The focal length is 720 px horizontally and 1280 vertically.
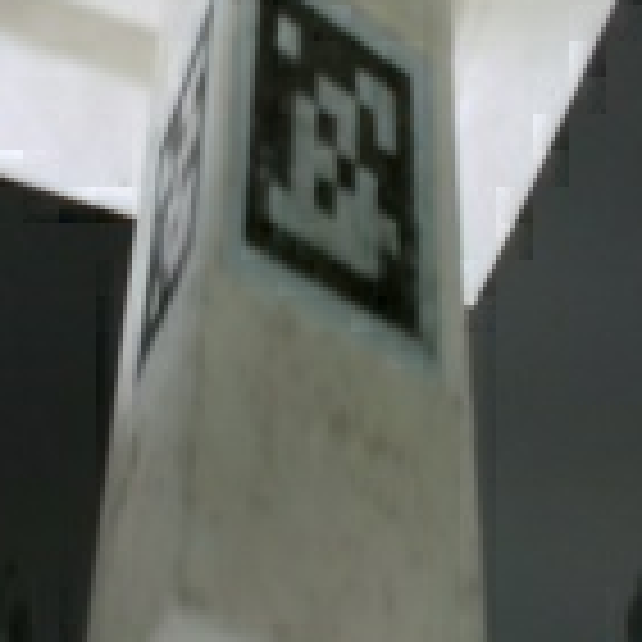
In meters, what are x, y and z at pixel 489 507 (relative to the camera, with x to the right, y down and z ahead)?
(0.056, 0.035, 0.247)

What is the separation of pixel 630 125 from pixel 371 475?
132 millimetres

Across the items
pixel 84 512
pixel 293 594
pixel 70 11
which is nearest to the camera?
pixel 293 594

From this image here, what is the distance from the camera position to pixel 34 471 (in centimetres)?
22.9

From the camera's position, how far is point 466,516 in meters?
0.069

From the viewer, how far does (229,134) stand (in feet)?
0.220

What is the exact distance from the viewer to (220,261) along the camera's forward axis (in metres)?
0.063

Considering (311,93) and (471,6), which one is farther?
(471,6)

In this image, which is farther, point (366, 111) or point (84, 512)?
point (84, 512)

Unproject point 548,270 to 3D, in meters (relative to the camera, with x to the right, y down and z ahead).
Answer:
(0.060, -0.008, 0.194)

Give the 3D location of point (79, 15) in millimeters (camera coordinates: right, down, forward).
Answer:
(-42, -30, 121)

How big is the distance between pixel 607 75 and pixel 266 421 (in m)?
0.131

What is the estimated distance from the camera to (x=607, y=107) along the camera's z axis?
0.170 metres

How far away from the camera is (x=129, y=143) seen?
0.427 feet

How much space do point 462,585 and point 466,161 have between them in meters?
0.079

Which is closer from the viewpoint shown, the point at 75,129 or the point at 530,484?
the point at 75,129

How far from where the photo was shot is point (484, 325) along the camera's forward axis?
8.01 inches

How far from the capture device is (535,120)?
133mm

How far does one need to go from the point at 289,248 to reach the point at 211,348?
0.011 meters

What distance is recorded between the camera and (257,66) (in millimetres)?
71

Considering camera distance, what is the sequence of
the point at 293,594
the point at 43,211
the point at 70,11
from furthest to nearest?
the point at 43,211
the point at 70,11
the point at 293,594

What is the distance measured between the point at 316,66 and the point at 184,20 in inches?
0.83
